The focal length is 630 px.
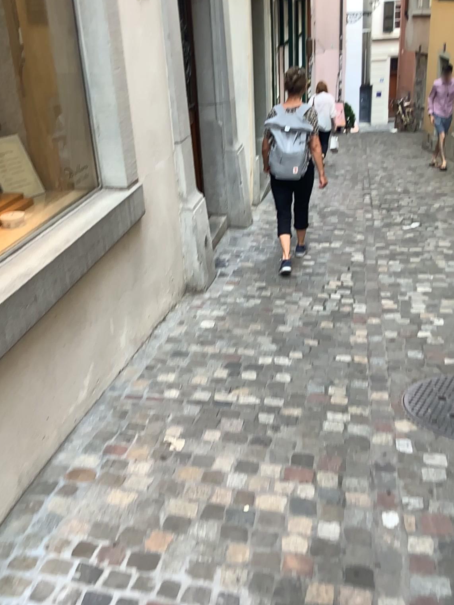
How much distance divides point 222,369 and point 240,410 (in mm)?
432

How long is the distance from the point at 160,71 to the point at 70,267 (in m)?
1.85

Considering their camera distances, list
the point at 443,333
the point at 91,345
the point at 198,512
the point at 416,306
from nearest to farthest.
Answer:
1. the point at 198,512
2. the point at 91,345
3. the point at 443,333
4. the point at 416,306

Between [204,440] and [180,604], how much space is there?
2.83 feet

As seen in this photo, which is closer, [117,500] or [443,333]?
[117,500]

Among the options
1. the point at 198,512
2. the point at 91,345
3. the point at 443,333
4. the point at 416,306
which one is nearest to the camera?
the point at 198,512

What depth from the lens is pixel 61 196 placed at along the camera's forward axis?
3.25 meters

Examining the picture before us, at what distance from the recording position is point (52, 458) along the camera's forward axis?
250 centimetres

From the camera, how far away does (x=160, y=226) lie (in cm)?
402

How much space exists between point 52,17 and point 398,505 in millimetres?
2771

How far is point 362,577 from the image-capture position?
6.45 feet

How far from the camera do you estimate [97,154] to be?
3.35 metres

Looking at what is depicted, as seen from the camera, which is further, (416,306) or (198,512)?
(416,306)

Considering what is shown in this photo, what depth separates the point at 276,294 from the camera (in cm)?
434

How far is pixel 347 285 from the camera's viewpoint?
449 centimetres

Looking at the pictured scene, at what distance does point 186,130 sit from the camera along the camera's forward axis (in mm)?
4756

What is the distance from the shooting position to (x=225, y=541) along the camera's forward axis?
209cm

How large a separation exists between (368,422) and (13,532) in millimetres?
1516

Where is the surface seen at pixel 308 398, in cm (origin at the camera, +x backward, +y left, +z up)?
(-300, -39, -45)

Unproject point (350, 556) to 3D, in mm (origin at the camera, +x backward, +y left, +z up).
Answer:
(-2045, -394, -811)

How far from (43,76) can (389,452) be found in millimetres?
2518

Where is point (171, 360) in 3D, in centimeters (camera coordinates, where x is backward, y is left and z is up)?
(-339, 30, -31)
